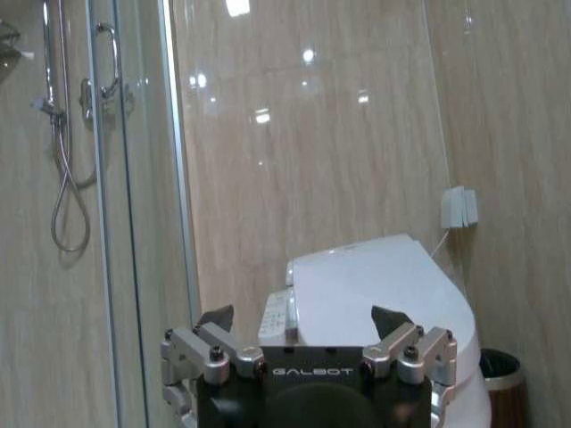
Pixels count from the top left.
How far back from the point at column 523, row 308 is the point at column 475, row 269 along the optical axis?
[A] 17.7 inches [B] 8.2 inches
B
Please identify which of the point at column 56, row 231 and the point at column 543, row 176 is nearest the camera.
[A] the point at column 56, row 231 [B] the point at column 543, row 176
B
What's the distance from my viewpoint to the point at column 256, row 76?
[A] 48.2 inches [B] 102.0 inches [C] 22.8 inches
A
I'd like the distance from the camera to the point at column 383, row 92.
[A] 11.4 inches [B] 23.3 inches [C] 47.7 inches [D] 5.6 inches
C
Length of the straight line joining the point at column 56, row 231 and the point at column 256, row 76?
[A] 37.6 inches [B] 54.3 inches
A
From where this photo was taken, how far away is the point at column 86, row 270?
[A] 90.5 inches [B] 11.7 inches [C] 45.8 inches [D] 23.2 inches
C
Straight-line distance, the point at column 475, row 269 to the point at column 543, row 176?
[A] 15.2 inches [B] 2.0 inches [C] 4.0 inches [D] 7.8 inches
A
